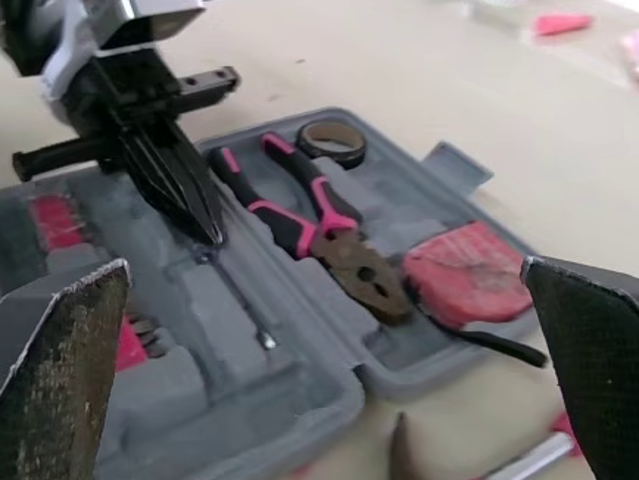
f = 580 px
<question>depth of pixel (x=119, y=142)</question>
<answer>0.27 m</answer>
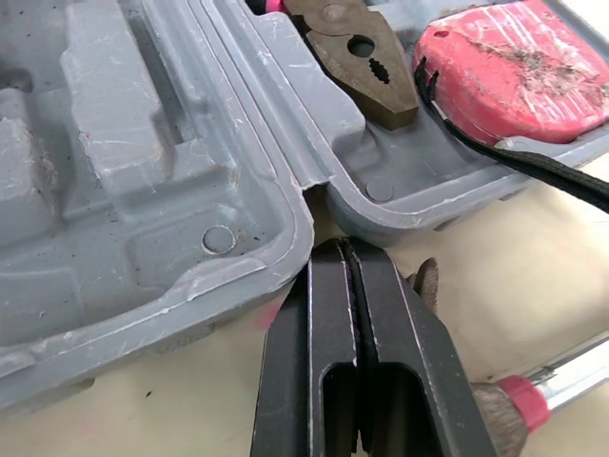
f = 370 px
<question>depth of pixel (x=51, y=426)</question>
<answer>0.08 m</answer>
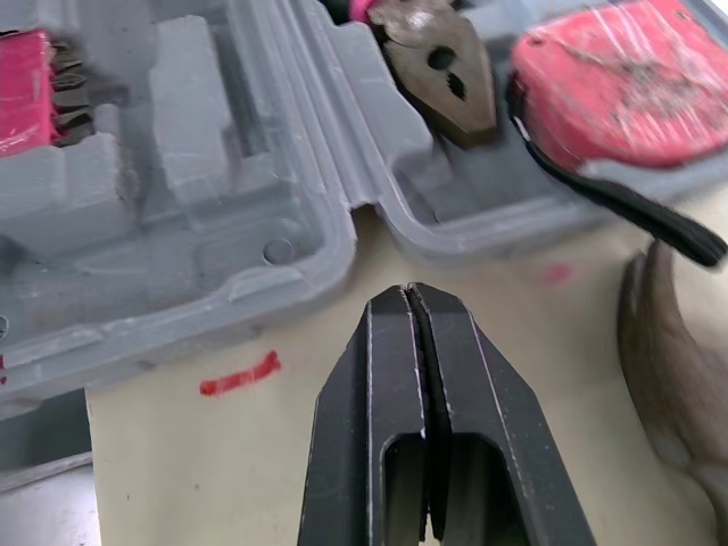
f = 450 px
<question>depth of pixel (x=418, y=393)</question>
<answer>0.06 m</answer>
